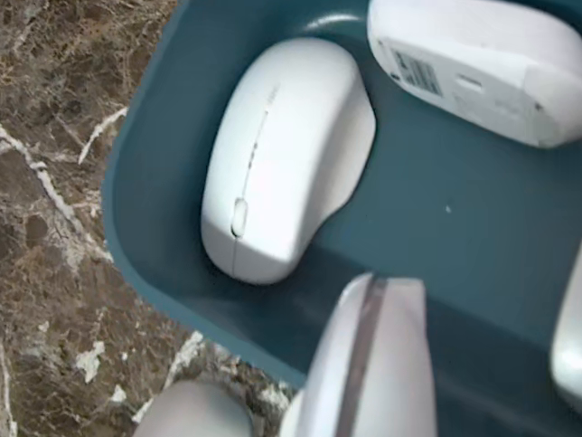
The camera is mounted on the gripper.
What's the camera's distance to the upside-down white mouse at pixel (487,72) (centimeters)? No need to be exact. 21 centimeters
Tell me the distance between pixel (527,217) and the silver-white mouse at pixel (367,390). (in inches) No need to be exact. 8 inches
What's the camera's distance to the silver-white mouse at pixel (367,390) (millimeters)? 75 millimeters
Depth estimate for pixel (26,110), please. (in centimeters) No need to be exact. 38 centimeters
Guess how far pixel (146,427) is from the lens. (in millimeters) 274 millimeters
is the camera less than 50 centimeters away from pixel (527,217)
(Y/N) Y
